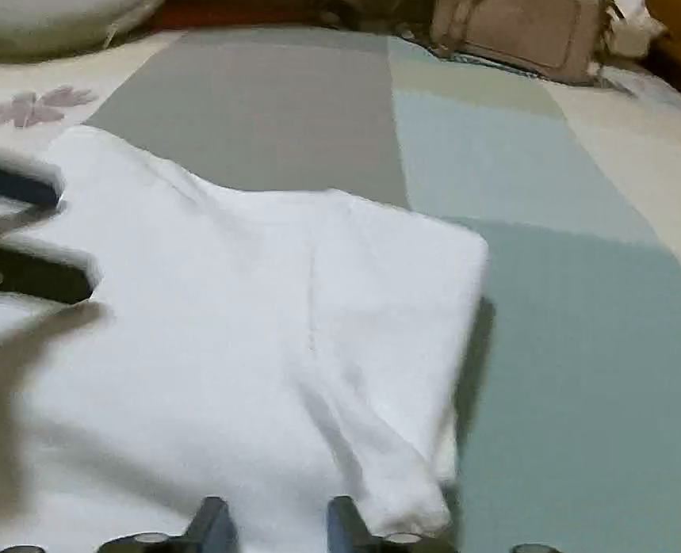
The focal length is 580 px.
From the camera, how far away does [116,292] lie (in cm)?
21.7

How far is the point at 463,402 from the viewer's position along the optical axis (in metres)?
0.217

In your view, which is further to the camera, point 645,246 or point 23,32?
point 23,32

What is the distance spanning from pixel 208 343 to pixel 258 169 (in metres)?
0.193

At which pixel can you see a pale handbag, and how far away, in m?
[516, 24], 0.662 m

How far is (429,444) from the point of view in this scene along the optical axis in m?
0.159

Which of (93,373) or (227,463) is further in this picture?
(93,373)

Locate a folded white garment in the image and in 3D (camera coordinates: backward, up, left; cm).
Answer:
[239,341], at (-20.0, -2.2, 3.5)

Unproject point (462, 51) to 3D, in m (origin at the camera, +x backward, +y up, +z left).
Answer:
(-0.695, 0.287, -0.156)

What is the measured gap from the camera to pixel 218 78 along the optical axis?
53.2cm

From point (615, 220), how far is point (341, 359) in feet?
0.850

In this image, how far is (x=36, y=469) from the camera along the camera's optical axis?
14.7 cm

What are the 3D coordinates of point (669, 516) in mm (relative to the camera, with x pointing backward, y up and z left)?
(-178, -81, -123)

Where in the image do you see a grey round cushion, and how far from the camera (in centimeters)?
(40, 9), 58.0 centimeters

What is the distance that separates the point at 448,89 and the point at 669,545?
18.62 inches

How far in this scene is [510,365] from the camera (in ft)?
0.774

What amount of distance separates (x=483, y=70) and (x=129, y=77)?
0.383 metres

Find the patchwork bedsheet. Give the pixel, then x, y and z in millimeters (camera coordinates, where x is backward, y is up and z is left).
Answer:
(619, 389), at (-230, -44, -121)

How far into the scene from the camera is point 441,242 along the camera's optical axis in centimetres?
25.1

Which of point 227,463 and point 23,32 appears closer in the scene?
point 227,463

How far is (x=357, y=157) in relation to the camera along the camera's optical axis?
0.395 meters
